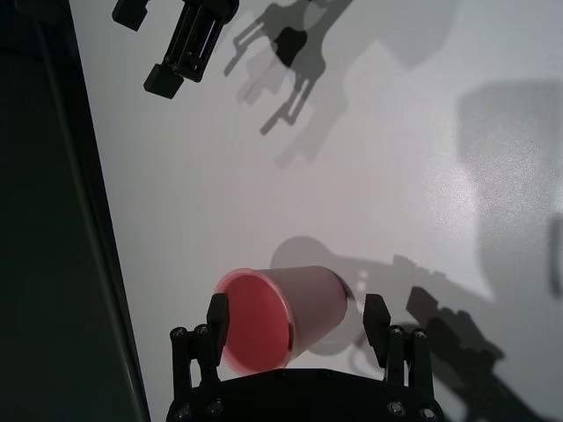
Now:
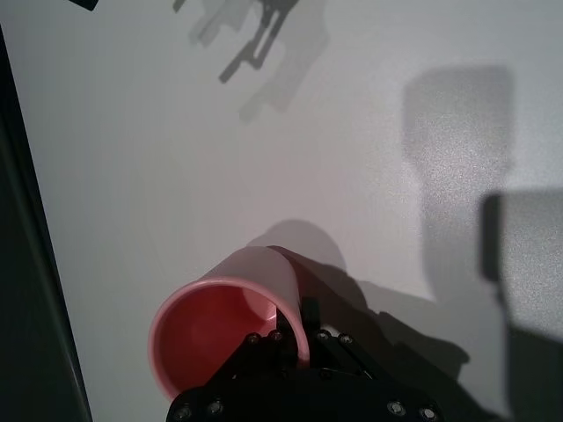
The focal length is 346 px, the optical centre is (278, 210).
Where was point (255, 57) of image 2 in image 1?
[289, 115]
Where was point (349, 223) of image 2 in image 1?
[365, 253]
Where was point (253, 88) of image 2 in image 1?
[288, 140]
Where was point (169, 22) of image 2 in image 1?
[220, 84]
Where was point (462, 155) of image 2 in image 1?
[455, 199]
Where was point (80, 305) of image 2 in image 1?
[142, 316]
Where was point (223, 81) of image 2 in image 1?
[264, 133]
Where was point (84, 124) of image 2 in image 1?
[150, 164]
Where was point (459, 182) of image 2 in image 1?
[453, 221]
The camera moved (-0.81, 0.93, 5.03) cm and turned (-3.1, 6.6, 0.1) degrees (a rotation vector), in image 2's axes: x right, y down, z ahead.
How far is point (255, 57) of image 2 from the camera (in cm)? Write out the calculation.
Same point in image 1: (289, 115)
Lens distortion: small
With the camera's turn undone = (289, 115) rotated by (3.1, -6.6, -0.1) degrees = (249, 94)
Shift in y = 94 - 57 = 37 px
Pixels from centre = 94 - 210 = -116 px
Depth = (focal length * move down - pixels from centre * move ahead) / shift = (346 * 0.93 - (-116) * 5.03) / 37 = (321.78 - (-583.48)) / 37 = 905.26 / 37 = 24.5 cm
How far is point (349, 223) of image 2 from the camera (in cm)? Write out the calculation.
Same point in image 1: (365, 253)
Lens distortion: small
With the camera's turn undone = (365, 253) rotated by (3.1, -6.6, -0.1) degrees = (323, 233)
Shift in x = 323 - 349 = -26 px
Pixels from centre = 323 - 278 = 45 px
Depth = (focal length * move right - pixels from centre * move ahead) / shift = (346 * (-0.81) - 45 * 5.03) / (-26) = (-280.26 - 226.35) / (-26) = -506.61 / (-26) = 19.5 cm
